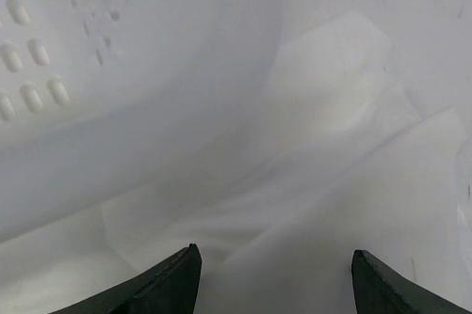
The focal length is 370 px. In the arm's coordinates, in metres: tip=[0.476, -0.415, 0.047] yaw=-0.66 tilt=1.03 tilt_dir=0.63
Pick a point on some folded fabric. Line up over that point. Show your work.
Folded fabric: at (329, 228)
Where the gripper would land: (260, 254)
Error right in the picture ≈ 0.033 m
Error up in the picture ≈ 0.012 m
Picture right, in the arm's axes = (cos(yaw), sin(yaw)) = (cos(-0.66), sin(-0.66)) = (0.790, -0.613)
Picture up, in the arm's axes = (-sin(yaw), cos(yaw)) = (0.613, 0.790)
Move = error right * picture right + error up * picture up = 0.033 * (0.790, -0.613) + 0.012 * (0.613, 0.790) = (0.033, -0.011) m
New position = tip + move = (0.476, -0.415) + (0.033, -0.011) = (0.509, -0.426) m
Length of the move = sqrt(0.033^2 + (-0.011)^2) = 0.035 m
Lined up already (within 0.02 m)? 0.035 >= 0.02, so no
